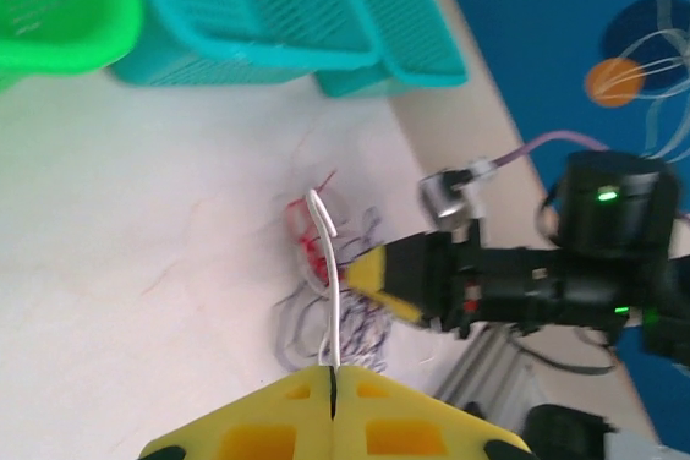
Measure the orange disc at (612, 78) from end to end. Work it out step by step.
True span ≈ 6.1 cm
Opposite edges: (597, 64), (632, 98)
Apparent span = √((632 - 597)² + (98 - 64)²) = 49 px
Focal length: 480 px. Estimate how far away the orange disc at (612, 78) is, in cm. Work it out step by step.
Depth = focal length · true span / apparent span = 480 · 6.1 / 49 = 59.8 cm
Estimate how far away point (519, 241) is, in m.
0.71
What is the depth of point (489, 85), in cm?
69.0
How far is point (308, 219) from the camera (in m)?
0.47
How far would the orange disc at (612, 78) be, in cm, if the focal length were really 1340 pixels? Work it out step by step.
Depth = focal length · true span / apparent span = 1340 · 6.1 / 49 = 166.8 cm
